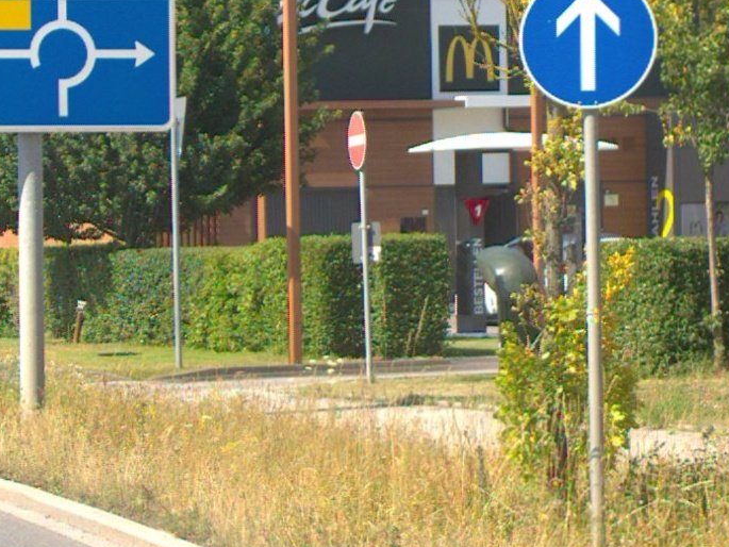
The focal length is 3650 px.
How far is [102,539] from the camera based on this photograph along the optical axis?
20.1m

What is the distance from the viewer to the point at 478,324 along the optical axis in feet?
151

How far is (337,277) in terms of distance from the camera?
46.2m

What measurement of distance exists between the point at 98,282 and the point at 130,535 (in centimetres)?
3485

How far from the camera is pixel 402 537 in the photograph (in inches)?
665

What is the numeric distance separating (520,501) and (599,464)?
78cm

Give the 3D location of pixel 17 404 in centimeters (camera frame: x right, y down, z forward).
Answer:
(-283, 106, 2968)

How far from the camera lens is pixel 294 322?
4850 cm

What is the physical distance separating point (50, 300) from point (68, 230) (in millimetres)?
4870

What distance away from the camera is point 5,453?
26685 millimetres

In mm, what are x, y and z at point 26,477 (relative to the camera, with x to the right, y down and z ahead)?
(-2309, 1388, 24843)

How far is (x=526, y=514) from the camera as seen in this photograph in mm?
16786

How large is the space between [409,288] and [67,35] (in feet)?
45.7

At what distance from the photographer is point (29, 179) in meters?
53.0

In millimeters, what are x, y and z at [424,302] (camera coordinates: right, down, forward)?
(744, 370, 45828)

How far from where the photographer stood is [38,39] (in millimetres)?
32321

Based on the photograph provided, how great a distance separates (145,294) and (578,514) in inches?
1465
